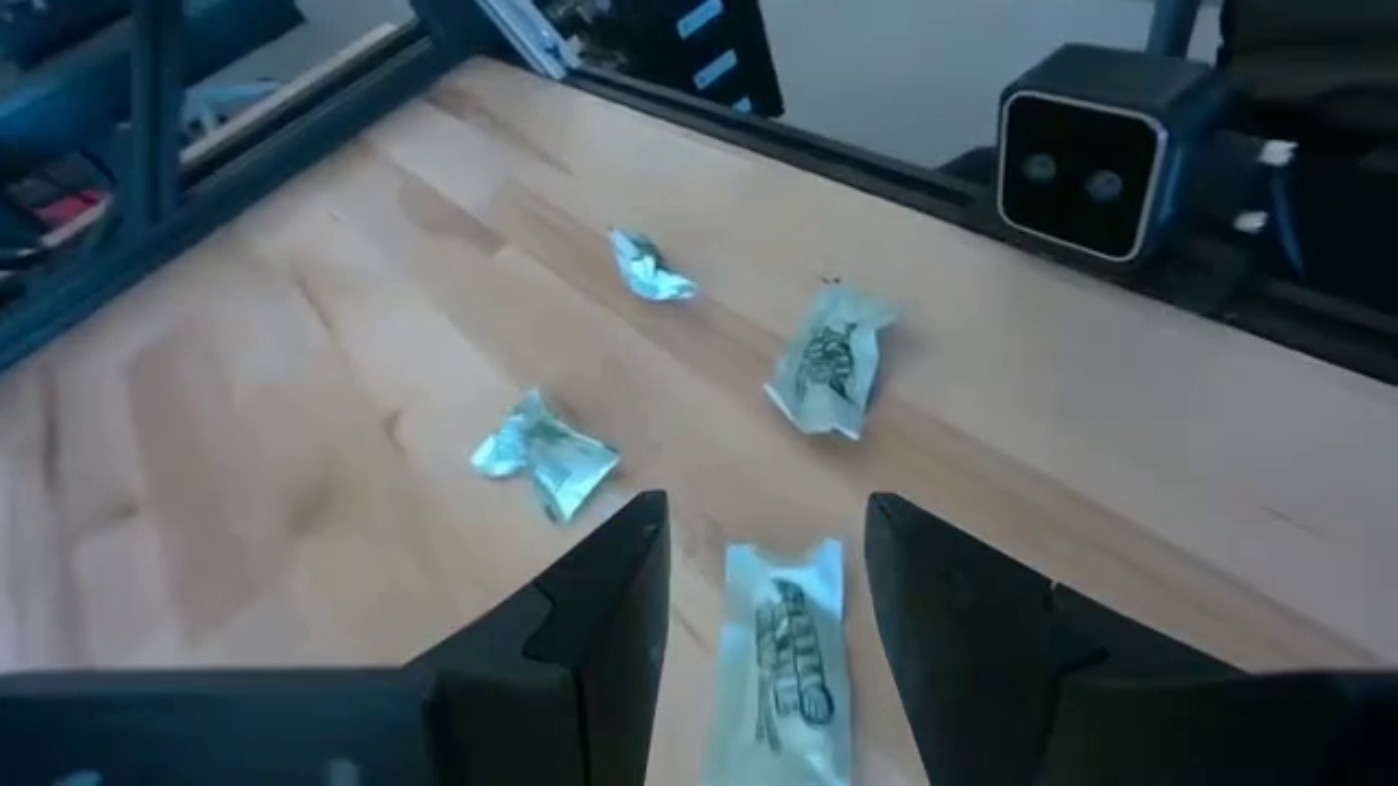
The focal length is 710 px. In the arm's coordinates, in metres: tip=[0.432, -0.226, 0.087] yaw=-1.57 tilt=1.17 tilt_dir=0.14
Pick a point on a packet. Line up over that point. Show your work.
Packet: at (789, 642)
Where the gripper would land: (844, 688)
Gap right in the image ≈ -0.011 m
Gap up in the image ≈ 0.010 m
Image right, in the arm's axes = (cos(yaw), sin(yaw)) = (cos(-1.57), sin(-1.57)) = (0.001, -1.000)
Image up, in the arm's axes = (-sin(yaw), cos(yaw)) = (1.000, 0.001)
Move = gap right × image right + gap up × image up = -0.011 × (0.001, -1.000) + 0.010 × (1.000, 0.001) = (0.010, 0.011) m
New position = tip + move = (0.432, -0.226) + (0.010, 0.011) = (0.442, -0.215) m
Distance to move = √(0.010² + 0.011²) = 0.015 m
Lined up already (within 0.02 m)? 0.015 < 0.02, so yes
